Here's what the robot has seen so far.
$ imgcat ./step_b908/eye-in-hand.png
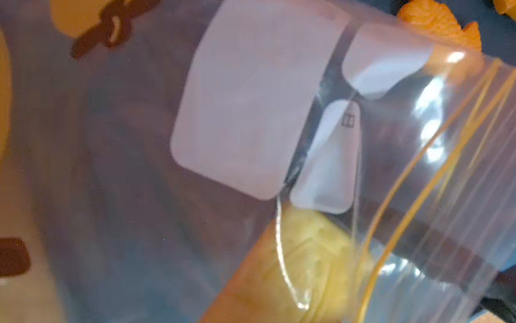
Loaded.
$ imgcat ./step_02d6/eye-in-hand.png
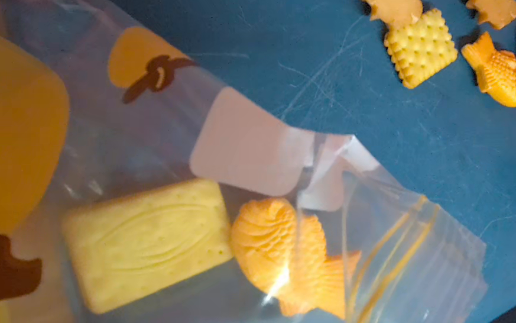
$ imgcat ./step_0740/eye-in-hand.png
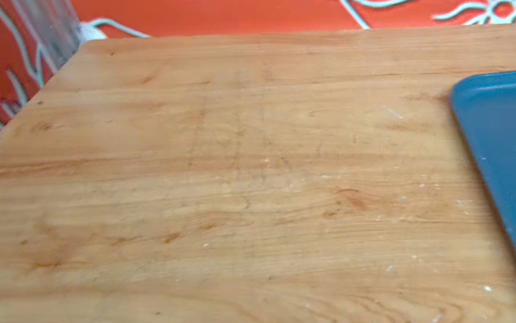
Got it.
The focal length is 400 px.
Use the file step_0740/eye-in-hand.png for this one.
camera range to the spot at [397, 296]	195 millimeters
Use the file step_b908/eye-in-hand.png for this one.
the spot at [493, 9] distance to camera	225 millimeters
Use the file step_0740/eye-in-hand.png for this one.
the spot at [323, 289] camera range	209 millimeters
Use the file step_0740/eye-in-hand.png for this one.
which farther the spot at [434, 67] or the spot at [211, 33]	the spot at [211, 33]
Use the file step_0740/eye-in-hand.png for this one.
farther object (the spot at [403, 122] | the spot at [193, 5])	the spot at [193, 5]
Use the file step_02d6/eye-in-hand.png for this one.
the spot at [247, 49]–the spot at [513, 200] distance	208 millimeters
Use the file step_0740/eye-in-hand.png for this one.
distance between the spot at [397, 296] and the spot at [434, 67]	233 millimeters
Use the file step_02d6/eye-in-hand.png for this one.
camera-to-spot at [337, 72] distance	212 millimeters
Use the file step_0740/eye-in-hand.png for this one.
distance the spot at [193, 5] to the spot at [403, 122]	280 millimeters
